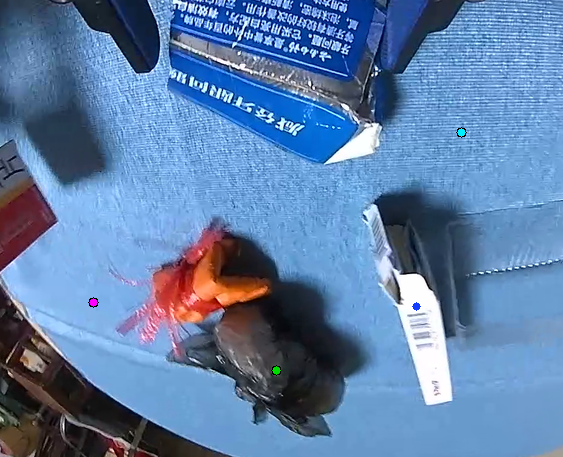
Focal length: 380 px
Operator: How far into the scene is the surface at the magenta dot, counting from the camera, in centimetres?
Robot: 27.7 cm.
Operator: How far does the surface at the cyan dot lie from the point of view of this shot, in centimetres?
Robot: 12.7 cm.
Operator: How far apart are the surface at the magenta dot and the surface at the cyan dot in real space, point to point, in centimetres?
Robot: 28.7 cm.
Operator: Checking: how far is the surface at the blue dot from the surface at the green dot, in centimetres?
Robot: 8.3 cm.
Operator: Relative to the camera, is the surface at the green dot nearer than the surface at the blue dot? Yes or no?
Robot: No.
